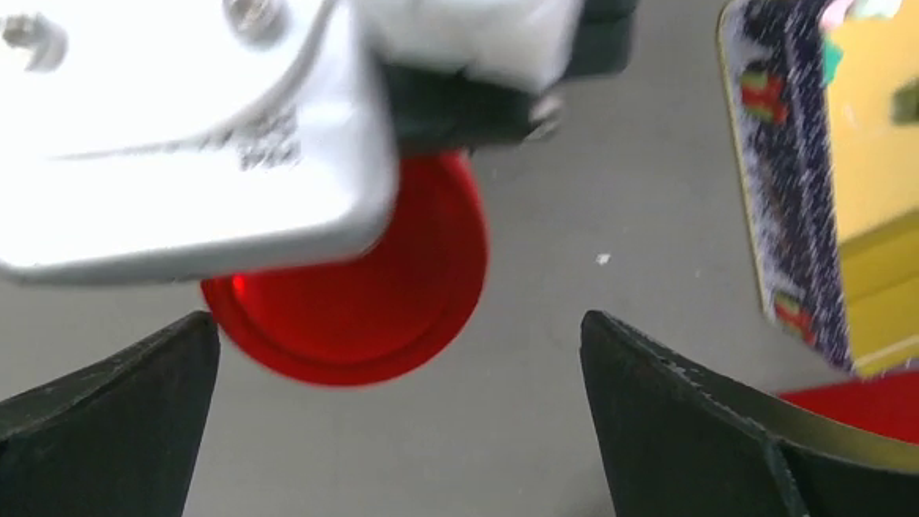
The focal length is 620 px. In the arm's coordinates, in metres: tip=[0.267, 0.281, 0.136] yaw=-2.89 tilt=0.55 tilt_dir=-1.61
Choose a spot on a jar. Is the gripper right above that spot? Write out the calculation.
Jar: at (360, 297)
Where the gripper would land: (398, 330)
Offset right in the picture ≈ -0.010 m
Offset up in the picture ≈ 0.012 m
Picture right, in the arm's axes = (cos(yaw), sin(yaw)) = (cos(-2.89), sin(-2.89)) = (-0.969, -0.249)
Picture up, in the arm's axes = (-sin(yaw), cos(yaw)) = (0.249, -0.969)
Move = offset right * picture right + offset up * picture up = -0.010 * (-0.969, -0.249) + 0.012 * (0.249, -0.969) = (0.013, -0.009) m
Goal = tip + move = (0.267, 0.281) + (0.013, -0.009) = (0.280, 0.272) m
Length of the move = sqrt(0.013^2 + (-0.009)^2) = 0.016 m
Lined up (within 0.02 m)? 0.016 < 0.02, so yes
